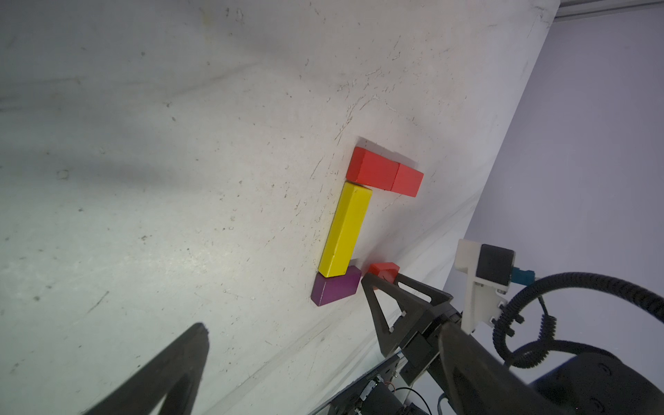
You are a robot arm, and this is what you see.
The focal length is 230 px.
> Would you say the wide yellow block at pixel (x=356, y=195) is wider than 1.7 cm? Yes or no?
Yes.
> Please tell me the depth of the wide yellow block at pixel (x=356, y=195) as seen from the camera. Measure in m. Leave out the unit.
0.218
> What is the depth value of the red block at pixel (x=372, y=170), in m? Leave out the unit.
0.219
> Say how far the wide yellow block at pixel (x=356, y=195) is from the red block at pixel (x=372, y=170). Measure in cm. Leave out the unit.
2.6
